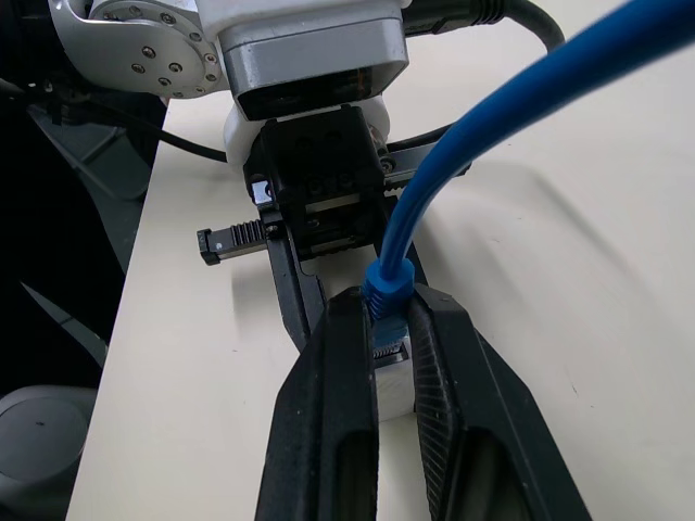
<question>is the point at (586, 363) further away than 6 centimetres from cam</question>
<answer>Yep.</answer>
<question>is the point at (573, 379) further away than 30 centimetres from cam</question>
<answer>Nope.</answer>
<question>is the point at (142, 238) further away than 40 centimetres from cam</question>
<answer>Nope.</answer>
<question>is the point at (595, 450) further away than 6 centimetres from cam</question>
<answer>Yep.</answer>
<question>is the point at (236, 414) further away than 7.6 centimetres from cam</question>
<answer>Yep.</answer>
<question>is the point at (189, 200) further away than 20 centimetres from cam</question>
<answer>Yep.</answer>
